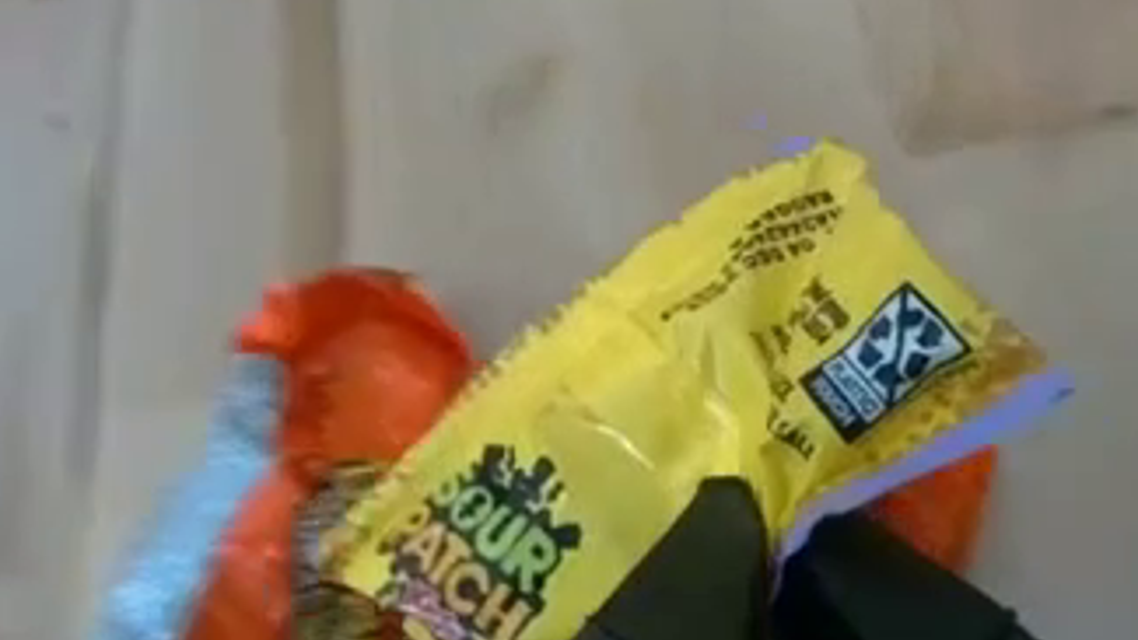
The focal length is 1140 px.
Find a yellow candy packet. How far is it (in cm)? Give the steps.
Position in the image: (775, 347)
Edge pixels: (390, 606), (926, 249)
Size in pixels = √((926 - 390)² + (606 - 249)²) = 644 px
Actual size ≈ 6.9 cm
Distance from the camera = focal length × actual size / size in pixels = 1140 × 6.9 / 644 = 12.2 cm
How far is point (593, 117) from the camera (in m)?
0.180
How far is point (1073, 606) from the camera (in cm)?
13.6
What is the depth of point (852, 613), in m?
0.077
